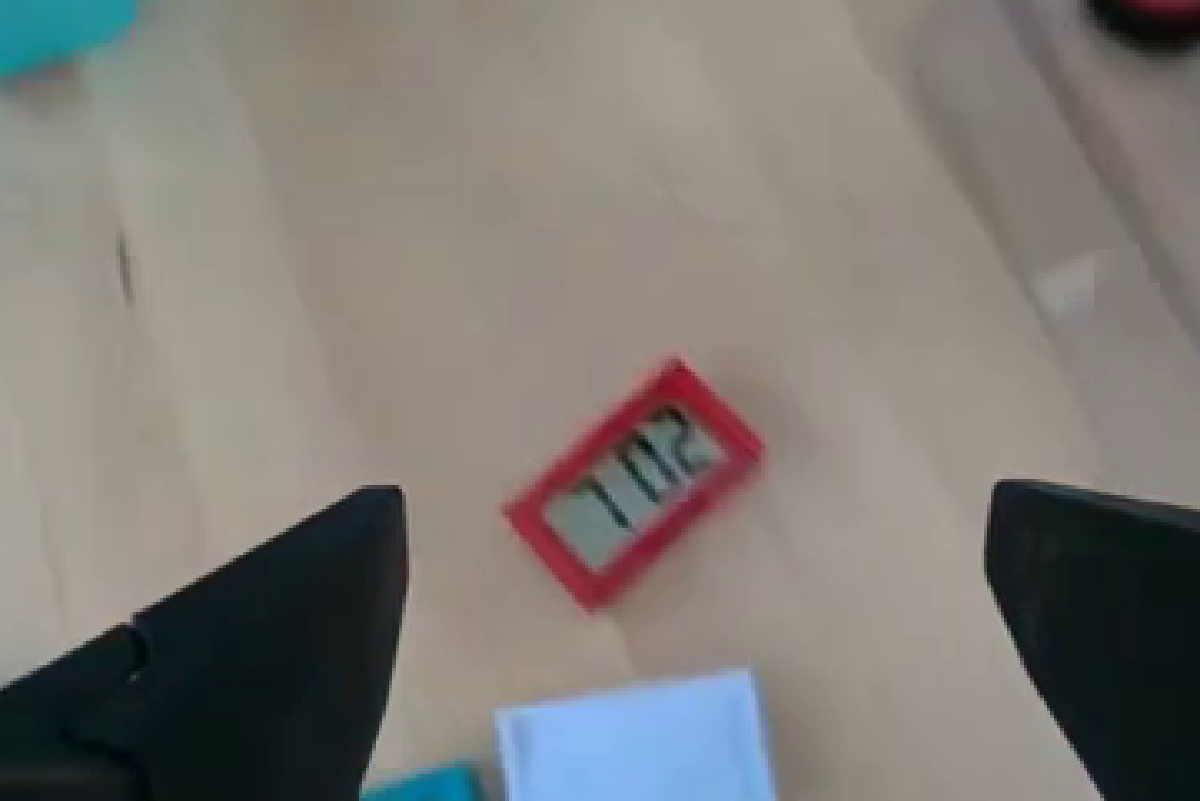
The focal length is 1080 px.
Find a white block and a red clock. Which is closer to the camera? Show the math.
White block: at (639, 759), depth ~ 25.2 cm
Red clock: at (669, 450), depth ~ 28.2 cm
Comparison: 25.2 < 28.2
Closer: white block
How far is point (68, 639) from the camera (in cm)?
29.6
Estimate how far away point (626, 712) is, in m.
0.256
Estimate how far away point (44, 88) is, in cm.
36.6
